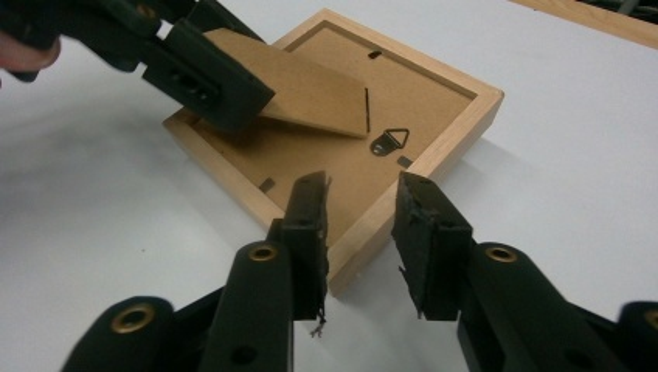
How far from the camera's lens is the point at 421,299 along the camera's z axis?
7.9 cm

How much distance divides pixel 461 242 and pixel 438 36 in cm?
24.8

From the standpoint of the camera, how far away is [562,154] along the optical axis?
19.3cm

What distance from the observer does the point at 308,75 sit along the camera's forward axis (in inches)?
6.13

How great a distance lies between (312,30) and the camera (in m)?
0.197

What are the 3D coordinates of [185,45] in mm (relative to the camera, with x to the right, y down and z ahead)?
(-47, -47, 111)

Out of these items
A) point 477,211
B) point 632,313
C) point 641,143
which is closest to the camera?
point 632,313

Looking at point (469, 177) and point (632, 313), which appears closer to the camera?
point (632, 313)

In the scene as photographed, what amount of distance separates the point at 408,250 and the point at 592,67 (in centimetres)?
25.5

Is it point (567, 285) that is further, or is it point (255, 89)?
point (567, 285)

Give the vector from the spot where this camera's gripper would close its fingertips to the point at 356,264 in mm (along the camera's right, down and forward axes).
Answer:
(2, 22, 21)

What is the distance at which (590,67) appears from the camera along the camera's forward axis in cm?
24.5

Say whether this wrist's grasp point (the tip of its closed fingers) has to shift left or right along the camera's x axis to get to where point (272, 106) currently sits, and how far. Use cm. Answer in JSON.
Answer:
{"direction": "left", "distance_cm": 3.2}

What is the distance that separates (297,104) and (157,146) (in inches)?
4.12

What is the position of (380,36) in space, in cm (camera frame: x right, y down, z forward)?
(3.0, -8.3, 18.6)

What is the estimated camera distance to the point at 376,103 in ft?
0.553

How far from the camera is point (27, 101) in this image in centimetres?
22.5

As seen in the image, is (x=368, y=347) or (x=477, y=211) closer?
(x=368, y=347)

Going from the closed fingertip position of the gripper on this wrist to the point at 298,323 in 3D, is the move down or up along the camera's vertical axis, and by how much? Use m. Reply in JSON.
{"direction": "down", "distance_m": 0.048}

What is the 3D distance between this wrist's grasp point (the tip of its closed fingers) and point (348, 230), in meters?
0.021

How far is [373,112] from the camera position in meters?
0.166

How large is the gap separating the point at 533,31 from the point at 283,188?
10.27 inches

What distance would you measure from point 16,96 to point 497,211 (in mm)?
313

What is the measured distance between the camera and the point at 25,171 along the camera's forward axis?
0.189m

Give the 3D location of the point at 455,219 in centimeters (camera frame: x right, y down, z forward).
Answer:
(2.8, 0.7, 7.5)

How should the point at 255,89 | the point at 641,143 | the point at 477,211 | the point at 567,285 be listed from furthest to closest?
the point at 641,143, the point at 477,211, the point at 567,285, the point at 255,89

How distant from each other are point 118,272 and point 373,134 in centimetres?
13.3
